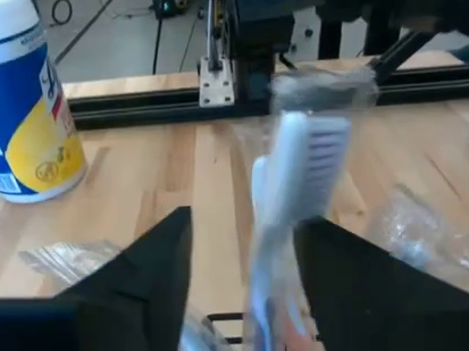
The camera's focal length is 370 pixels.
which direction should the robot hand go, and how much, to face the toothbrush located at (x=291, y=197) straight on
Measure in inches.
right 0.5 inches, then up 0.3 inches
